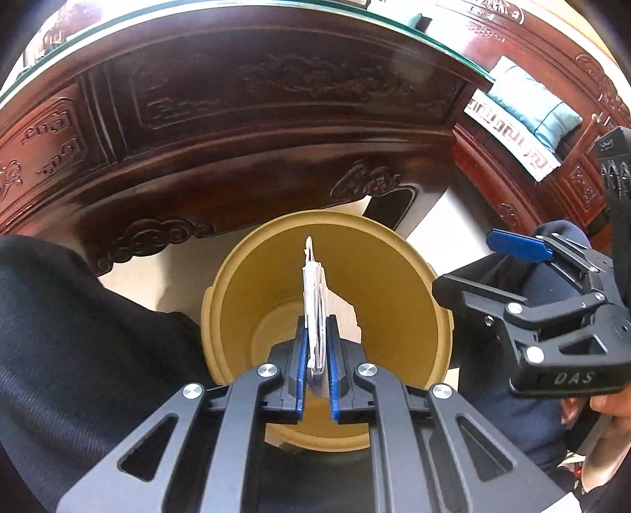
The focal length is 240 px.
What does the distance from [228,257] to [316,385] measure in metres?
0.19

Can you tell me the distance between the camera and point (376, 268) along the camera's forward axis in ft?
1.20

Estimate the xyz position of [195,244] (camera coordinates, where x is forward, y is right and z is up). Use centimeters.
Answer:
(55.0, -30.3, 4.8)

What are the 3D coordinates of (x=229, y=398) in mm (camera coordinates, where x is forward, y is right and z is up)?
(62, -26, -41)

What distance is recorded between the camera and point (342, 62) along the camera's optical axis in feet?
0.56

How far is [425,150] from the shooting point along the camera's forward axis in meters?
0.33

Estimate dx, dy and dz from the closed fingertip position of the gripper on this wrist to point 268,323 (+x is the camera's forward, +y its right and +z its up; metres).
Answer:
(0.335, -0.095, -0.084)

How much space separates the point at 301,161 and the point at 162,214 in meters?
0.16

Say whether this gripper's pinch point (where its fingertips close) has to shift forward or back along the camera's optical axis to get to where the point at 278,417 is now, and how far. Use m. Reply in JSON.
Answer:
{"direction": "back", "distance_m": 0.066}

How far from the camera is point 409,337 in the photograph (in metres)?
0.34

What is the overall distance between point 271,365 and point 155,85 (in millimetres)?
210

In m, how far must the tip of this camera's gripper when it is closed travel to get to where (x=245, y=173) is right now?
0.18

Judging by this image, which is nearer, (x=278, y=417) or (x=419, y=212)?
(x=278, y=417)

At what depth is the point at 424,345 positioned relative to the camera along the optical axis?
0.965 ft

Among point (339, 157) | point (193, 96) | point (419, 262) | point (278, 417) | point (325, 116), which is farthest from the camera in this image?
point (419, 262)

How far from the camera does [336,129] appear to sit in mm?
242

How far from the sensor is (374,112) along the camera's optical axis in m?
0.25

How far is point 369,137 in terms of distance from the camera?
0.884 ft

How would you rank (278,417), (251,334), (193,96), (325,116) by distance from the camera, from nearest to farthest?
(278,417), (193,96), (325,116), (251,334)

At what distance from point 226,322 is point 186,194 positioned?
0.465ft

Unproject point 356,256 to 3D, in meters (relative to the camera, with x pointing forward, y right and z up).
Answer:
(0.368, 0.061, 0.011)

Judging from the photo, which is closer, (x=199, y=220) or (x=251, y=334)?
(x=199, y=220)

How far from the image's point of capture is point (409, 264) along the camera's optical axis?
12.51 inches

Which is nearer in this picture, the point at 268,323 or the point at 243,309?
the point at 243,309

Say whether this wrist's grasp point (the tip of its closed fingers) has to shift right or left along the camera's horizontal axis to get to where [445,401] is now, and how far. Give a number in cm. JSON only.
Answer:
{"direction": "right", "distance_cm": 3.9}

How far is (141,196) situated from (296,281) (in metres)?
0.31

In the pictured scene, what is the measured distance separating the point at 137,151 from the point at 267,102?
0.425 feet
